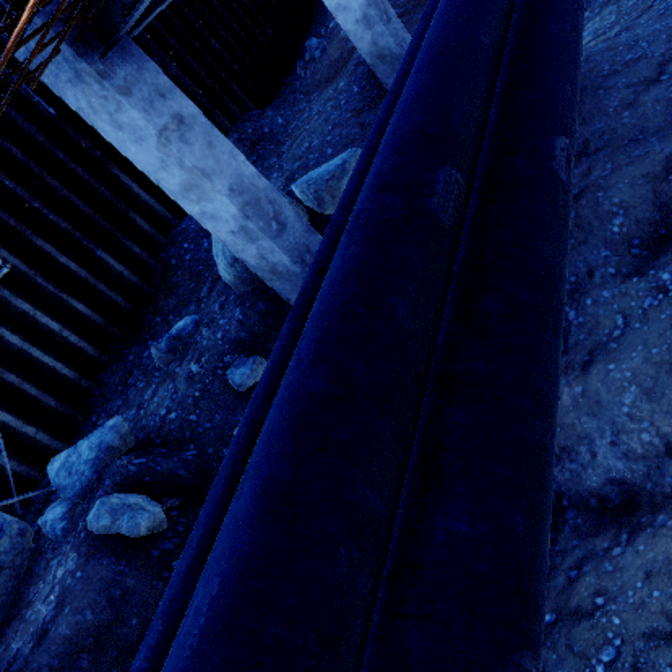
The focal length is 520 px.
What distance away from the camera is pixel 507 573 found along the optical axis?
6.84 feet

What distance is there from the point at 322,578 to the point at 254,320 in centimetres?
527

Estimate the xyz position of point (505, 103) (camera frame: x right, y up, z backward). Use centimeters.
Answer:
(133, 184, -406)

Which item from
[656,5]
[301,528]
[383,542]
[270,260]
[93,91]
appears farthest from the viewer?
[656,5]

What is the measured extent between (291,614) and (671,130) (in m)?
6.09

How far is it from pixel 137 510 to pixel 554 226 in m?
4.54

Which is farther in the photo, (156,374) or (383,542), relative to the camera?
(156,374)

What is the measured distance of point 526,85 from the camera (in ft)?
13.3

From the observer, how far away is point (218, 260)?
739 centimetres

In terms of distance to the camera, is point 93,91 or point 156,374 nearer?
point 93,91

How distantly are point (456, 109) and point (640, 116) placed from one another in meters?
3.72

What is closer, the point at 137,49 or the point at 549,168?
the point at 549,168

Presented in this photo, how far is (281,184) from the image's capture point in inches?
352

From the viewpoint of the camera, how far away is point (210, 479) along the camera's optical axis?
234 inches

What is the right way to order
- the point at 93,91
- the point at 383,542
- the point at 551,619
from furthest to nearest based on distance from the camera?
the point at 93,91 → the point at 551,619 → the point at 383,542

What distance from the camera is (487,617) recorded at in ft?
6.52

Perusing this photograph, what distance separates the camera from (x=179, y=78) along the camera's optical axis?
1069 cm

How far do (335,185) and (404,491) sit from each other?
223 inches

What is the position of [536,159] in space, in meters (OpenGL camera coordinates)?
(1.34, 1.19, -3.49)

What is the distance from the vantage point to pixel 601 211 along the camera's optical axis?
5.25 metres

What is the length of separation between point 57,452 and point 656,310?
25.8ft

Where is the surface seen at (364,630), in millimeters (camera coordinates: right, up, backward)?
(100, -1062, -1912)

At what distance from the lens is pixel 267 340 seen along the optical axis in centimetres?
681
